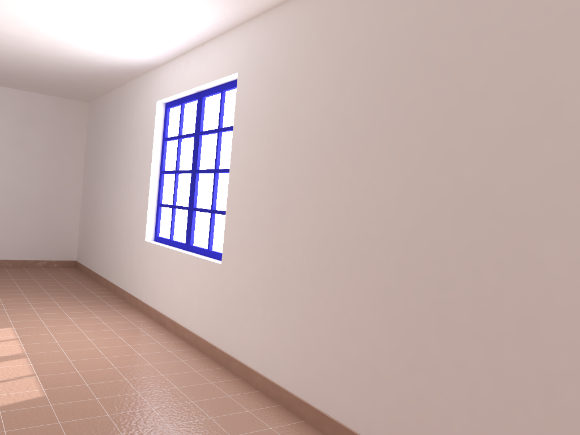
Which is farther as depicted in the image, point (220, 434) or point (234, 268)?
point (234, 268)

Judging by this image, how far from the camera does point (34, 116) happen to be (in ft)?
23.6

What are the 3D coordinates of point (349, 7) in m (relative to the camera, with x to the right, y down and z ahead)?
(0.32, -1.14, 2.72)

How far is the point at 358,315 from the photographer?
2.51 metres

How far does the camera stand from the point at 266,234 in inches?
128

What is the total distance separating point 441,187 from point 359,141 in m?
0.59

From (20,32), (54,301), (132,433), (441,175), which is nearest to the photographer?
(441,175)

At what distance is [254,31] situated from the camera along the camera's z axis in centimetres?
356

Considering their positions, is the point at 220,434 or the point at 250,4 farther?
the point at 250,4

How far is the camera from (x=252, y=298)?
3.36m

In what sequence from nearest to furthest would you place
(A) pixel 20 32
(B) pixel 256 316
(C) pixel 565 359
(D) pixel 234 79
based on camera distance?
(C) pixel 565 359 → (B) pixel 256 316 → (D) pixel 234 79 → (A) pixel 20 32

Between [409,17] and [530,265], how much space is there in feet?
4.19

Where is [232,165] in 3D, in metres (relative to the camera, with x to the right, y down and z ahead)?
(-0.42, -0.39, 3.71)

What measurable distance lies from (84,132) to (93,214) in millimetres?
1445

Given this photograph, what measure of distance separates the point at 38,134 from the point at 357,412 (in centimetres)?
654

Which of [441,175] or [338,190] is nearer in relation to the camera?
[441,175]

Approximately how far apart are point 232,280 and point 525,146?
89.7 inches

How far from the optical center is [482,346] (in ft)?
6.36

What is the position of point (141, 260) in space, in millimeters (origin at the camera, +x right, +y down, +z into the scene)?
(-1534, 449, 5201)

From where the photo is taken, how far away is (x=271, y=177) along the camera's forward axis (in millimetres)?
3257

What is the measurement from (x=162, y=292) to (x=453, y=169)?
10.9 ft

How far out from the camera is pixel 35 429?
242 centimetres

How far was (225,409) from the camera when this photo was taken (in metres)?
2.85
